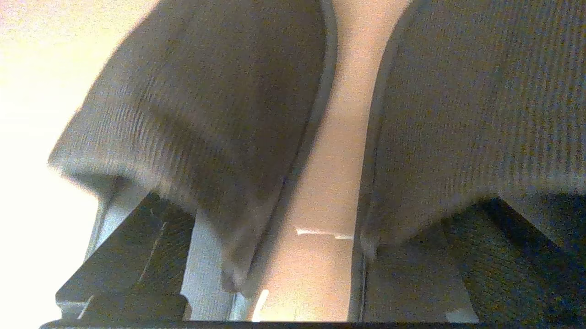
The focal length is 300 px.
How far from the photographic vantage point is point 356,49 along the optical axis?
0.482ft

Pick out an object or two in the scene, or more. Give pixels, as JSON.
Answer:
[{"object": "slippers", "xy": [196, 114]}]

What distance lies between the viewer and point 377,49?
145 mm
